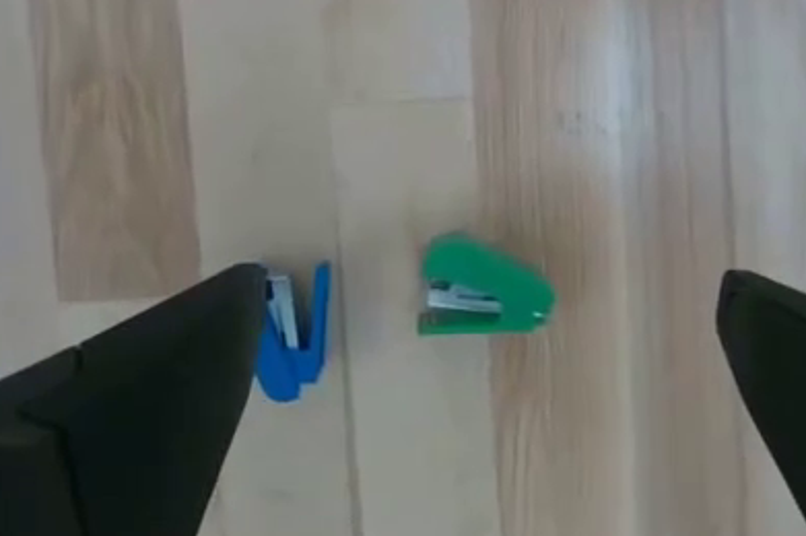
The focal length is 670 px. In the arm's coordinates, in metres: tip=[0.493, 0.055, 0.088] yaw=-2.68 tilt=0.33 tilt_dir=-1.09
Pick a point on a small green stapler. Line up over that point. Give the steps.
Small green stapler: at (481, 287)
Spot straight below the gripper: (475, 236)
Gap right in the picture ≈ 0.001 m
Gap up in the picture ≈ -0.014 m
Picture right, in the arm's axes = (cos(yaw), sin(yaw)) = (cos(-2.68), sin(-2.68)) = (-0.895, -0.445)
Picture up, in the arm's axes = (-sin(yaw), cos(yaw)) = (0.445, -0.895)
Move = gap right * picture right + gap up * picture up = 0.001 * (-0.895, -0.445) + (-0.014) * (0.445, -0.895) = (-0.007, 0.012) m
Goal = tip + move = (0.493, 0.055) + (-0.007, 0.012) = (0.486, 0.067) m
Distance to move = sqrt((-0.007)^2 + 0.012^2) = 0.014 m
Lined up to begin with (within 0.02 m)? 0.014 < 0.02, so yes
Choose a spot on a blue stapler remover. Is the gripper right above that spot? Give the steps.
Blue stapler remover: at (293, 337)
Spot straight below the gripper: (475, 236)
Gap right in the picture ≈ -0.053 m
Gap up in the picture ≈ -0.028 m
Picture right, in the arm's axes = (cos(yaw), sin(yaw)) = (cos(-2.68), sin(-2.68)) = (-0.895, -0.445)
Picture up, in the arm's axes = (-sin(yaw), cos(yaw)) = (0.445, -0.895)
Move = gap right * picture right + gap up * picture up = -0.053 * (-0.895, -0.445) + (-0.028) * (0.445, -0.895) = (0.035, 0.049) m
Goal = tip + move = (0.493, 0.055) + (0.035, 0.049) = (0.528, 0.104) m
Distance to move = sqrt(0.035^2 + 0.049^2) = 0.060 m
Lined up (within 0.02 m)? 0.060 >= 0.02, so no
